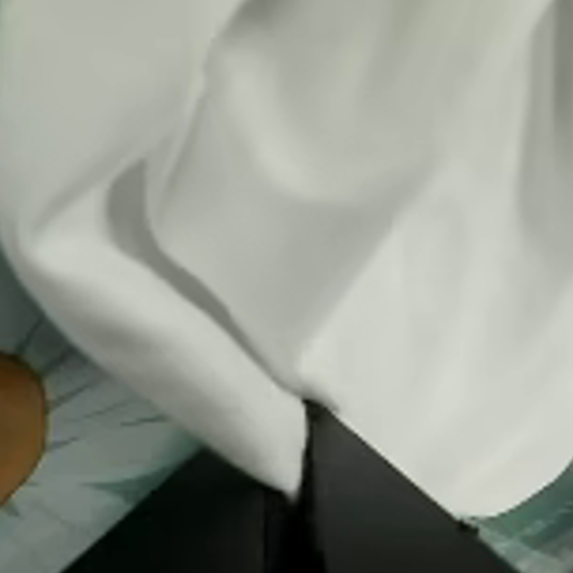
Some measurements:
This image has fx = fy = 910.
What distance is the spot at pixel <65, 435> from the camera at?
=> 170 millimeters
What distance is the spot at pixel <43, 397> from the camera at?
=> 161 millimeters
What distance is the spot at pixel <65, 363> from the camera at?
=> 162 millimeters
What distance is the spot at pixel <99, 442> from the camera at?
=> 178 millimeters
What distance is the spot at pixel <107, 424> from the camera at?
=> 177 millimeters
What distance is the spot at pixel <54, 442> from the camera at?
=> 169 millimeters
